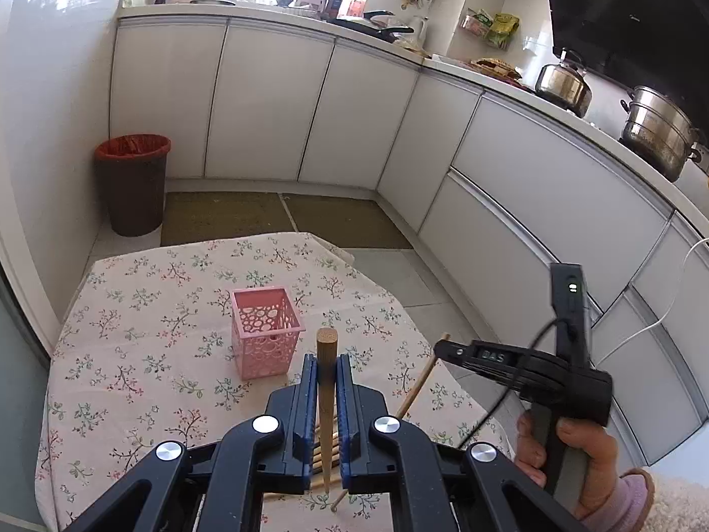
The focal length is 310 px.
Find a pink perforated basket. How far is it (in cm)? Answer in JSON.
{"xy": [266, 355], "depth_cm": 36.9}
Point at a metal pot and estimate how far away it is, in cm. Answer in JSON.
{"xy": [556, 89], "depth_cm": 71.2}
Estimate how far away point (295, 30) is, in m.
0.82
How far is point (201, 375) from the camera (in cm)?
38.4
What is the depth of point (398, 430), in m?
0.07
